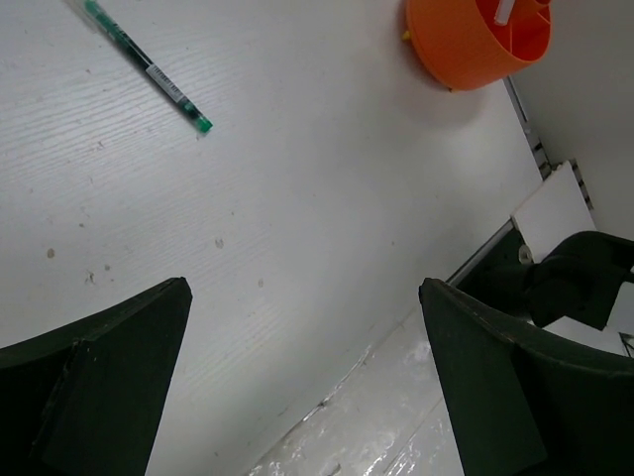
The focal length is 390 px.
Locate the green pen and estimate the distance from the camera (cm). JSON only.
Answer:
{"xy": [149, 67], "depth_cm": 27.6}

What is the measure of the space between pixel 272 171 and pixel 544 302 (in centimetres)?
28.3

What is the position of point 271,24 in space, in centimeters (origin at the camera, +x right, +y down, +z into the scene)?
(-4.3, -19.6, 34.4)

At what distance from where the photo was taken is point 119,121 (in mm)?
269

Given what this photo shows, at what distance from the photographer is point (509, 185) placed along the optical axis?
51.7cm

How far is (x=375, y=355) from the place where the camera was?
0.366m

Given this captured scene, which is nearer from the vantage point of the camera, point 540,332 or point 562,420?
point 562,420

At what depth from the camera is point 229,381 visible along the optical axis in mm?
291

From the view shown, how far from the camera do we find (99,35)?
0.267 metres

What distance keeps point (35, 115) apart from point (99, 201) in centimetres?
6.4

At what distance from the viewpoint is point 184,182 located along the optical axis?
289 mm

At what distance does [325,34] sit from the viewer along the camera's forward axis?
1.229 feet

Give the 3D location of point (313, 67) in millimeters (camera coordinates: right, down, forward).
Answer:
(-6, -165, 363)

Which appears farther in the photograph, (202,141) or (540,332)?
(202,141)

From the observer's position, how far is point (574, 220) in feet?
1.944

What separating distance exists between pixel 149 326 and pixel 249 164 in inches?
8.74

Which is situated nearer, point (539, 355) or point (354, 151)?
point (539, 355)

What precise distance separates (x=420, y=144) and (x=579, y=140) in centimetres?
33.1
